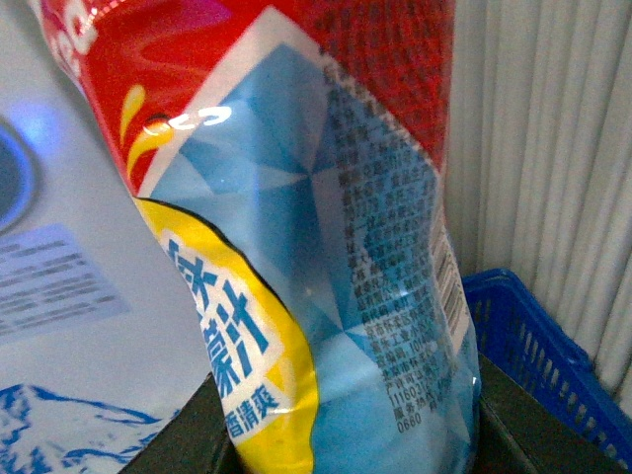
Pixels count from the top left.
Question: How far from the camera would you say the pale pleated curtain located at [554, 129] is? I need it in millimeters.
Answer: 428 mm

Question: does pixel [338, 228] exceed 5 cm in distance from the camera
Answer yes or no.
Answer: yes

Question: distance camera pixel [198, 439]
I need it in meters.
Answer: 0.063 m

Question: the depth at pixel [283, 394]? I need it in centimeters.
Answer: 6.0 cm

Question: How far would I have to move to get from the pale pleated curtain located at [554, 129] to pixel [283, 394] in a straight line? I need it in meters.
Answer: 0.477 m

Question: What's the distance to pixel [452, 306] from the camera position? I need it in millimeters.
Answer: 72 mm

